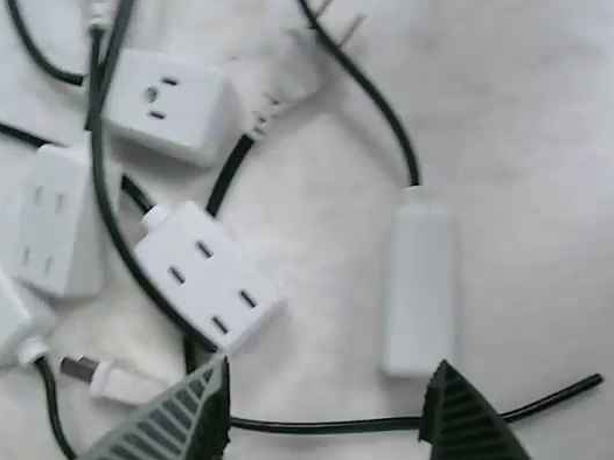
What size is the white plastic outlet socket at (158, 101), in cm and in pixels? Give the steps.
Real size ~ 4.5 cm
Opposite edges: (112, 86), (238, 128)
Apparent size = sqrt((238 - 112)**2 + (128 - 86)**2) = 133 px
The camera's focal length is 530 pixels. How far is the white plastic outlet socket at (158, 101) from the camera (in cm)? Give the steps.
Depth = focal length * real size / apparent size = 530 * 4.5 / 133 = 17.9 cm
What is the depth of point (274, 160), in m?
0.173
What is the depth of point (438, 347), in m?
0.162
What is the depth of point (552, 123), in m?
0.154
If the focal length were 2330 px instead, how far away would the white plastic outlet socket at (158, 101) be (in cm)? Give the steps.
Depth = focal length * real size / apparent size = 2330 * 4.5 / 133 = 78.8 cm
